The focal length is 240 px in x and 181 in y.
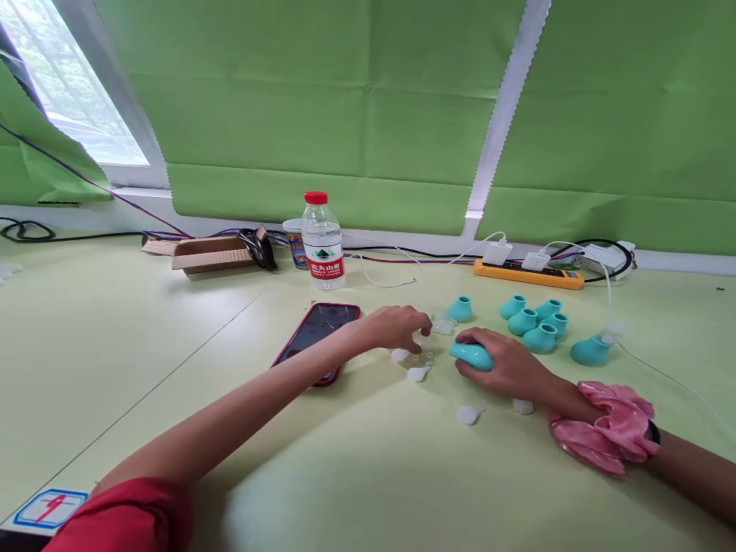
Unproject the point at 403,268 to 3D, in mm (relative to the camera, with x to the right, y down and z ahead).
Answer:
(81, -22, 543)

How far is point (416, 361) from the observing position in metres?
0.318

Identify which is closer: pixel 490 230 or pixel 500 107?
pixel 500 107

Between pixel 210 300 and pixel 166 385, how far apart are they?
0.656ft

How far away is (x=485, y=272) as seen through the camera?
50.7 centimetres

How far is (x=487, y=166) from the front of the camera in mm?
475

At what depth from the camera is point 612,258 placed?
1.526 feet

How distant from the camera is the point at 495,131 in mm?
438

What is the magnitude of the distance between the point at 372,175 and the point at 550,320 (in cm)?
49.7

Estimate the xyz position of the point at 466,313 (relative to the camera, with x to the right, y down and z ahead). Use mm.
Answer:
(156, 79, 367)

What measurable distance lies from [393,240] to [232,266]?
362 mm

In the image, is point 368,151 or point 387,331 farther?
point 368,151

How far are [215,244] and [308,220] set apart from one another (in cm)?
33.5

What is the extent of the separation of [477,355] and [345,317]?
0.207 metres

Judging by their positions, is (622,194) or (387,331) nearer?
(387,331)

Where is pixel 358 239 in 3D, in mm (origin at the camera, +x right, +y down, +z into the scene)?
(-19, -116, 596)

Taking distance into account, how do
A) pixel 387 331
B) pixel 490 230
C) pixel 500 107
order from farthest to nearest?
pixel 490 230 > pixel 500 107 > pixel 387 331

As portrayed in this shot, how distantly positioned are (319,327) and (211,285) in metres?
0.283

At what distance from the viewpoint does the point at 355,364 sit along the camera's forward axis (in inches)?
12.53

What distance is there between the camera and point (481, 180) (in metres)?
0.492

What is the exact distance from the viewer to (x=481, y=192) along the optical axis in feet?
1.648

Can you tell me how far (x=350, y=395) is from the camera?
27.8cm

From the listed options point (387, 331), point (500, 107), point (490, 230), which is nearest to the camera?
point (387, 331)
